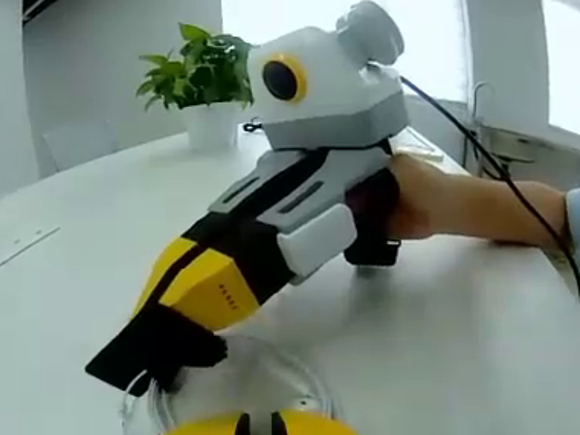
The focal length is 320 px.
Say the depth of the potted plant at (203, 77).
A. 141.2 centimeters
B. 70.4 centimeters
B
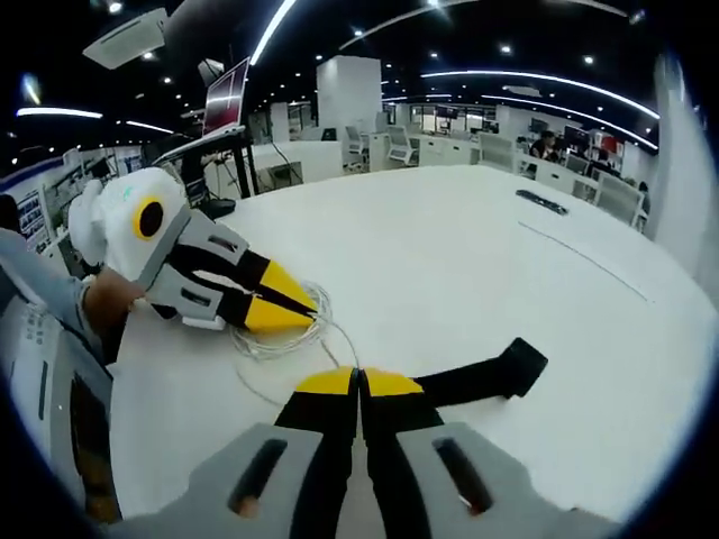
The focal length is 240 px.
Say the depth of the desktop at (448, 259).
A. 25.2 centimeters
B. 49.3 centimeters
A
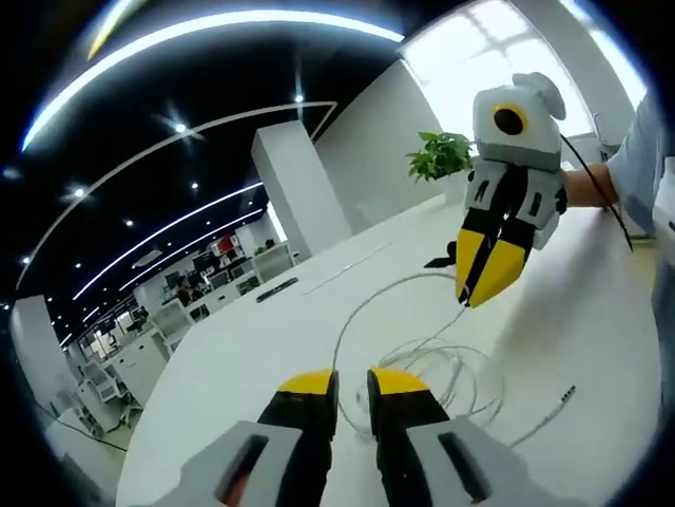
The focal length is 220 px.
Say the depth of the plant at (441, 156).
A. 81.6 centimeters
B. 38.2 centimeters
A
